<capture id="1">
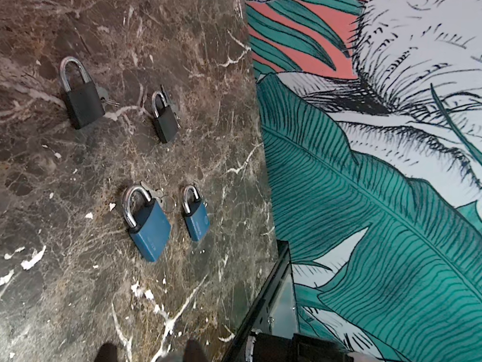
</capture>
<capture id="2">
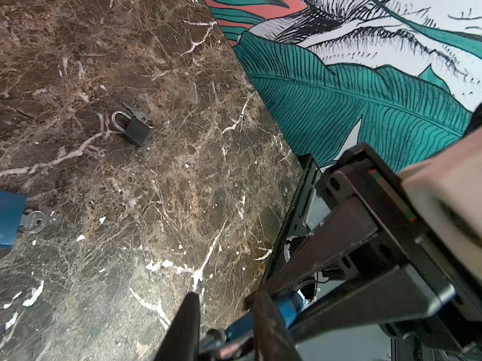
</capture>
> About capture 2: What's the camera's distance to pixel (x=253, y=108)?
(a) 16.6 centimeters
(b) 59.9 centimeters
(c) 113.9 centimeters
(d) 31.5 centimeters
(b) 59.9 centimeters
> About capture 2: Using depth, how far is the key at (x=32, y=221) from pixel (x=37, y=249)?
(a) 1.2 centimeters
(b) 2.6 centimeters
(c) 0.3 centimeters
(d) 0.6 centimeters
(b) 2.6 centimeters
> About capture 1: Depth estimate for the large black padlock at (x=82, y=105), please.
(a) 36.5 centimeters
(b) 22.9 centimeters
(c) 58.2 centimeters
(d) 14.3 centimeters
(b) 22.9 centimeters
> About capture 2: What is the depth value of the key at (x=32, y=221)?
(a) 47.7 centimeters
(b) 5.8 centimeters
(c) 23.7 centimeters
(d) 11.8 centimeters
(c) 23.7 centimeters
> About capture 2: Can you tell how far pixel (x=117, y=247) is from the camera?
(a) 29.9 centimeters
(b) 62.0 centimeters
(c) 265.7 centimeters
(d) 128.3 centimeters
(a) 29.9 centimeters
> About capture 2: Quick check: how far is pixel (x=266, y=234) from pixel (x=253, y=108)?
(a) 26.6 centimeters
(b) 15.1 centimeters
(a) 26.6 centimeters
